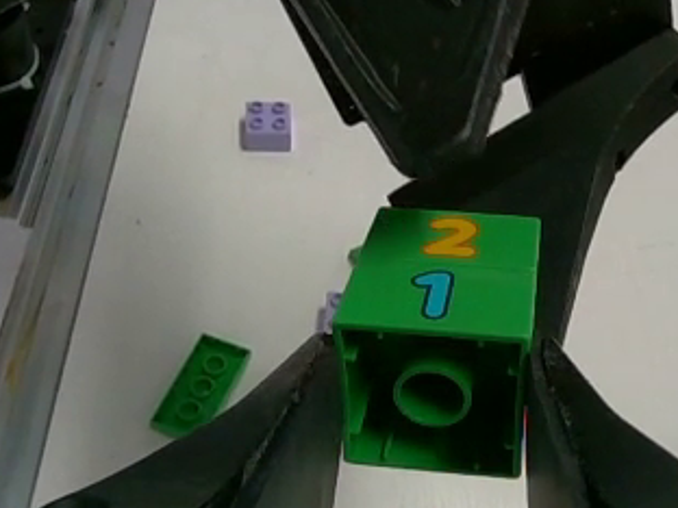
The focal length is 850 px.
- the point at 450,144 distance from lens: 138 mm.
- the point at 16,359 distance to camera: 524 mm.
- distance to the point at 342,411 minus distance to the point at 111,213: -452 mm.
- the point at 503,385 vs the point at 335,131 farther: The point at 335,131.
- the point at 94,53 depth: 680 mm.
